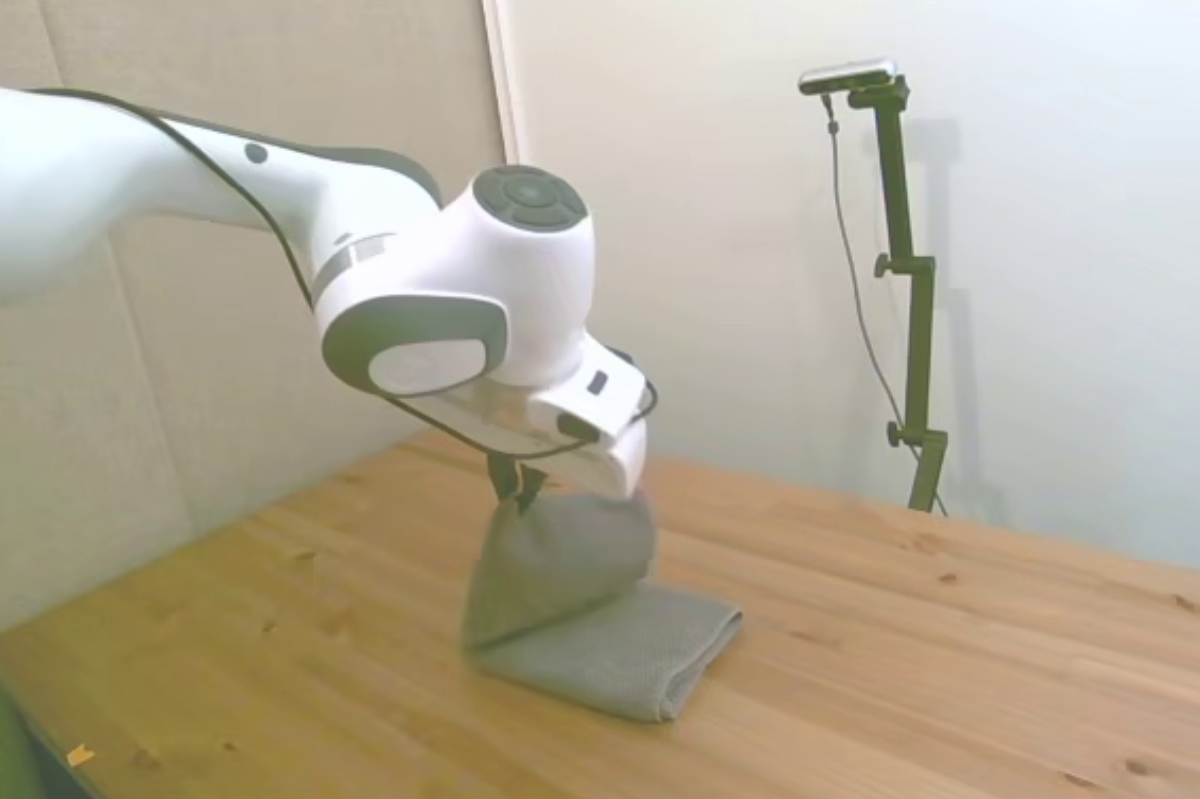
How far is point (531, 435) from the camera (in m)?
0.637
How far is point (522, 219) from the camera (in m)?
0.481
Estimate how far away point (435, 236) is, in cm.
49.0
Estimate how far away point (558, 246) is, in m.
0.494
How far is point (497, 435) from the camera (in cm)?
65.4
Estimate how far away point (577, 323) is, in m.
0.546
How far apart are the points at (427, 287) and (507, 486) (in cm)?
27.8
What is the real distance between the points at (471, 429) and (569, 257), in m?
0.219
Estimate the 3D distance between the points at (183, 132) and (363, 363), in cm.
16.9
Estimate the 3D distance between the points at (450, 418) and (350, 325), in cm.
20.2
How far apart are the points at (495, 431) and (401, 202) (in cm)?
20.4
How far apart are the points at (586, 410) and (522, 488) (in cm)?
15.9
